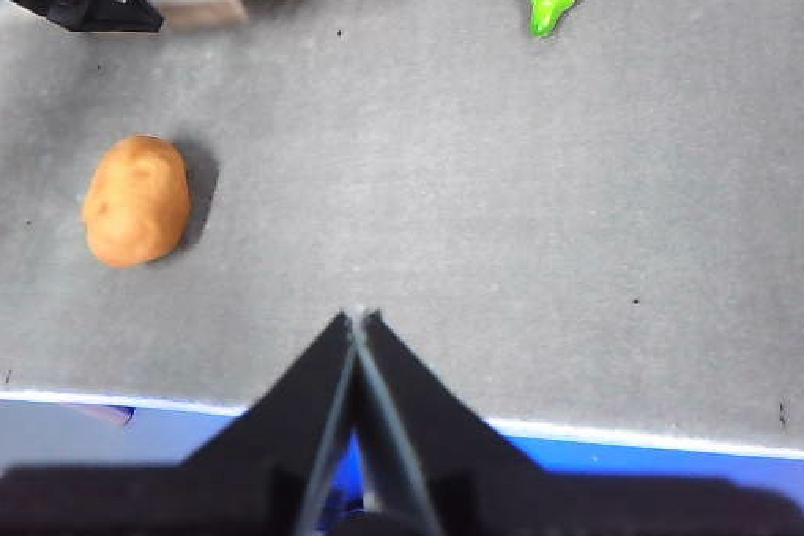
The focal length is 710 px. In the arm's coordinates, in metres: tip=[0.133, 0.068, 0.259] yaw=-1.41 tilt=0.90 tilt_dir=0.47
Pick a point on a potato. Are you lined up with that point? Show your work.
Potato: at (137, 205)
Spot straight below the gripper: (545, 469)
Error right in the image ≈ -0.225 m
Error up in the image ≈ 0.154 m
Image right, in the arm's axes = (cos(yaw), sin(yaw)) = (cos(-1.41), sin(-1.41)) = (0.160, -0.987)
Image up, in the arm's axes = (-sin(yaw), cos(yaw)) = (0.987, 0.160)
Move = error right * image right + error up * image up = -0.225 * (0.160, -0.987) + 0.154 * (0.987, 0.160) = (0.116, 0.247) m
Target = tip + move = (0.133, 0.068) + (0.116, 0.247) = (0.249, 0.315) m
Distance to move = sqrt(0.116^2 + 0.247^2) = 0.273 m
Lined up (within 0.02 m)? 0.273 >= 0.02, so no
